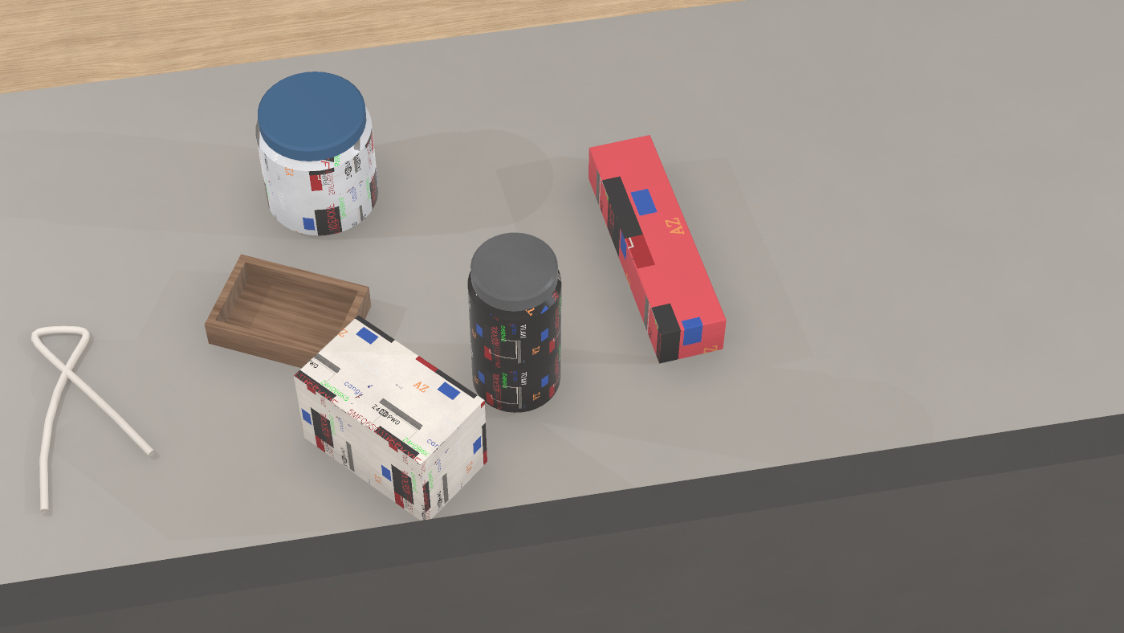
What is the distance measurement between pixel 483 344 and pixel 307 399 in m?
0.127

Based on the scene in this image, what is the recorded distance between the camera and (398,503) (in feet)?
4.604

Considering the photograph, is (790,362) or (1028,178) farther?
(1028,178)

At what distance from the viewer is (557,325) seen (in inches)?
54.91

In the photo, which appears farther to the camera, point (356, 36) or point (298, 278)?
point (356, 36)

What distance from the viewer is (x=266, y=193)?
1.548m

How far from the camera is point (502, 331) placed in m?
1.369

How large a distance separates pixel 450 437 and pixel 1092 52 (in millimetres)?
674

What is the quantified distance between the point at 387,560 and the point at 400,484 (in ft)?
1.792

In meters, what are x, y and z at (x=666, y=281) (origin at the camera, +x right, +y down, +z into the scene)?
(0.077, -0.026, 1.478)

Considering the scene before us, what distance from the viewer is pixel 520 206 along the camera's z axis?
61.75 inches

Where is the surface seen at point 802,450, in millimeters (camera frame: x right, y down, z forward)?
(171, 95, 1436)

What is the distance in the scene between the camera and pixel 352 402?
1362 millimetres

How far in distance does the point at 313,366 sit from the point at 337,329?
0.116m

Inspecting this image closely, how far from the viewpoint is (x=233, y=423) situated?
1.446m

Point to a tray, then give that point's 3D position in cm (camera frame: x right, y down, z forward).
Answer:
(283, 311), at (-20.7, -0.4, 150.2)

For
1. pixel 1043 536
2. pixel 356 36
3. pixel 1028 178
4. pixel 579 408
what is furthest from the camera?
pixel 356 36

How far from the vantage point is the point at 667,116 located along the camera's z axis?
5.332 feet
